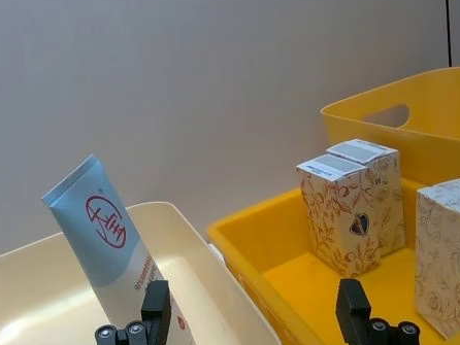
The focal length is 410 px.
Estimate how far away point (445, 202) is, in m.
0.25
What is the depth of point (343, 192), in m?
0.33
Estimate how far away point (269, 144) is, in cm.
50.7
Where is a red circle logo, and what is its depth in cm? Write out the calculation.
Position in the image: (104, 215)
Edge pixels: (93, 195), (121, 246)
Size in pixels = √((121 − 93)² + (246 − 195)²) = 58 px
True size ≈ 3.7 cm
Distance from the camera = focal length × true size ÷ size in pixels = 410 × 3.7 ÷ 58 = 26.2 cm
